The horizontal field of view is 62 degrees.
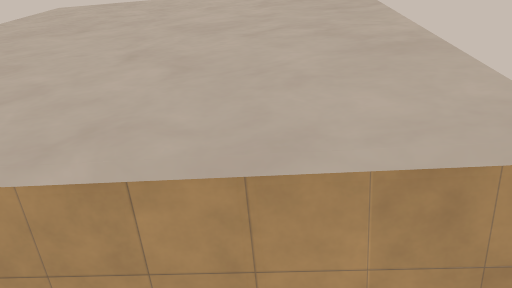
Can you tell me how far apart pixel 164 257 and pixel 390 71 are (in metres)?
1.00

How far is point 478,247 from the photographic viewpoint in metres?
1.08

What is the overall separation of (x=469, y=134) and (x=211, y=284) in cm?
77.7

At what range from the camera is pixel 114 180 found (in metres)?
1.07

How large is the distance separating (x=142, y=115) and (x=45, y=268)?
519 mm

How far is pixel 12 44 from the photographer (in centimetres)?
283.5

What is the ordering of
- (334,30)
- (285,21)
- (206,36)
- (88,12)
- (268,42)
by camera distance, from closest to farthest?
(268,42) < (334,30) < (206,36) < (285,21) < (88,12)

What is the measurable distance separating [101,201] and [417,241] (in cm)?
81.7

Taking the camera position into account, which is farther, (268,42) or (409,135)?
(268,42)

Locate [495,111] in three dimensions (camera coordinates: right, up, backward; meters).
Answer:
(0.631, 0.086, -1.119)

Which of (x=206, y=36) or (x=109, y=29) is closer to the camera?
(x=206, y=36)

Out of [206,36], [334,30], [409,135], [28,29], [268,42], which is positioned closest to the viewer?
[409,135]

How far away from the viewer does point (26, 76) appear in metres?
1.95

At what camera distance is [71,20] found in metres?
3.79

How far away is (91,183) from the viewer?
1074 mm

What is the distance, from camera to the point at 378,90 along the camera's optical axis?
1352 millimetres

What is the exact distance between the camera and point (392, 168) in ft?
3.29

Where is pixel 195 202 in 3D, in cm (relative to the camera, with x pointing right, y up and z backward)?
(-15.3, -14.8, -107.8)

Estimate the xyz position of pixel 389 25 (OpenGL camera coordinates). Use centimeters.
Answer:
(72.8, 64.6, -231.8)

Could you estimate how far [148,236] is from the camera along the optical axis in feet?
3.72

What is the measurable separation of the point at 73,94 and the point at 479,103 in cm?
138.2

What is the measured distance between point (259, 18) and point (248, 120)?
6.288 ft

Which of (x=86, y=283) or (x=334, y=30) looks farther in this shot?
(x=334, y=30)
